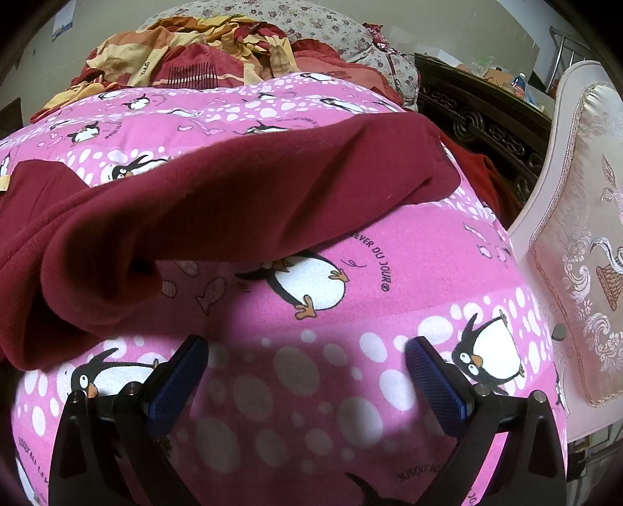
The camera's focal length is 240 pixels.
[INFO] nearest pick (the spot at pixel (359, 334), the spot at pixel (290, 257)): The spot at pixel (359, 334).
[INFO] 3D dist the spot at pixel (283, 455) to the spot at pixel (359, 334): 6 centimeters.
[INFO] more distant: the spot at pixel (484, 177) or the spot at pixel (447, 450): The spot at pixel (484, 177).
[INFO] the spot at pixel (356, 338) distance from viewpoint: 11 centimeters.
